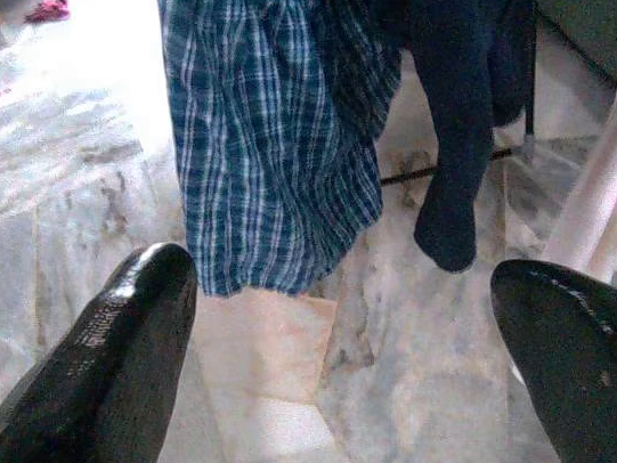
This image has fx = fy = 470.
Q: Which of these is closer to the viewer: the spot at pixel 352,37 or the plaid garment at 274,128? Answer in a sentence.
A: In the comparison between the spot at pixel 352,37 and the plaid garment at 274,128, the closer to the camera is the plaid garment at 274,128.
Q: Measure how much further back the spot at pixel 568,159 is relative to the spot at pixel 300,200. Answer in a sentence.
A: Seen from the camera, the spot at pixel 568,159 lies further off than the spot at pixel 300,200 by about 66.4cm.
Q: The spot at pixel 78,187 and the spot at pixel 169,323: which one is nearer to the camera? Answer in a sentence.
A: Comparing the spot at pixel 78,187 and the spot at pixel 169,323, the smaller distance from the camera belongs to the spot at pixel 169,323.
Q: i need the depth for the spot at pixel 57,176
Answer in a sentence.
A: The photo places the spot at pixel 57,176 at a depth of 128.0cm.
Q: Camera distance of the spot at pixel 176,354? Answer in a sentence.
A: Measured from the camera, the spot at pixel 176,354 is 8.8cm away.
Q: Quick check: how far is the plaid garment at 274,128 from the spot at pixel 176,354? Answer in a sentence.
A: distance from the plaid garment at 274,128 to the spot at pixel 176,354 is roughly 24.9cm
